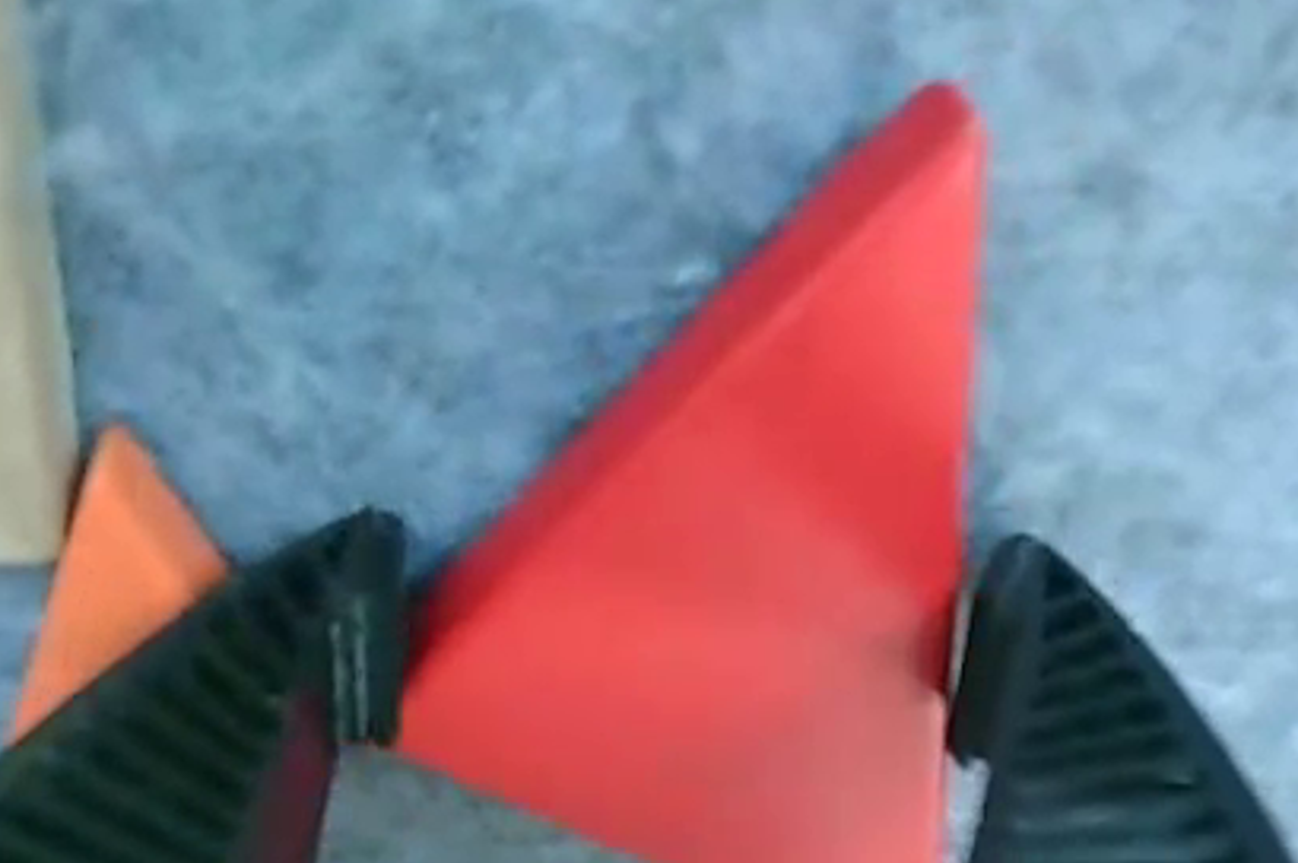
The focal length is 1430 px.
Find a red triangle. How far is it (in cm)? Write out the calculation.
Position in the image: (683, 655)
Opposite edges: (517, 501), (963, 532)
Apparent span = √((963 − 517)² + (532 − 501)²) = 447 px
Physical span ≈ 3.3 cm
Depth = focal length × physical span ÷ apparent span = 1430 × 3.3 ÷ 447 = 10.6 cm
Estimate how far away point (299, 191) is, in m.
0.097
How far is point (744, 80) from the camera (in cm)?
9.4
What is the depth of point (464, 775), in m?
0.115
